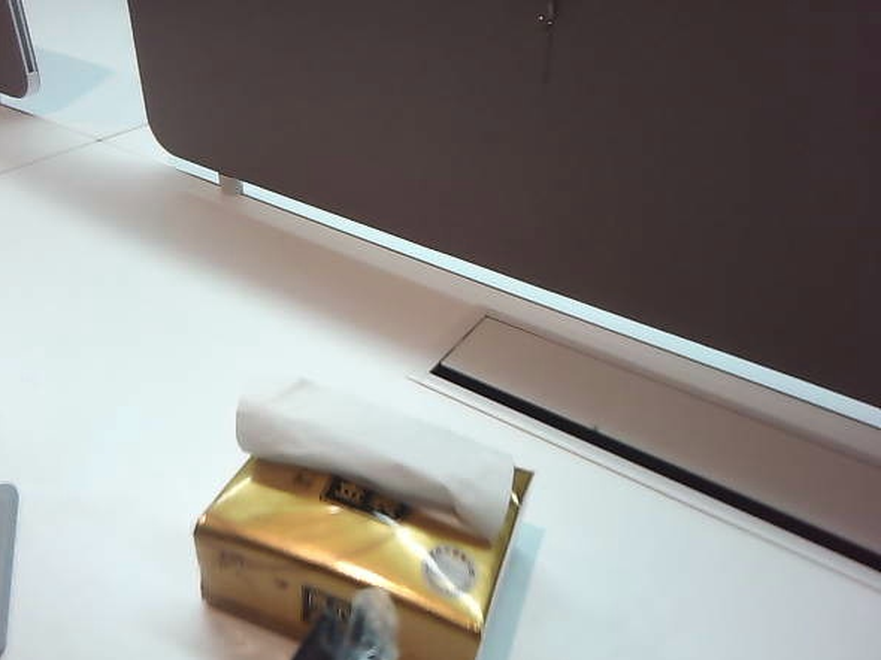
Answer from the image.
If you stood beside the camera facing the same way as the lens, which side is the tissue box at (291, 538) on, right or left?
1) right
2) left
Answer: 2)
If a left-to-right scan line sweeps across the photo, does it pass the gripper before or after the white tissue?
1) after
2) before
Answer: 1)
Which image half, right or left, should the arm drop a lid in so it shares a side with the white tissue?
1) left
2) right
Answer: 1)
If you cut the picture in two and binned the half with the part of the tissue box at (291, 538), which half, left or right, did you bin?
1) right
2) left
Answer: 2)
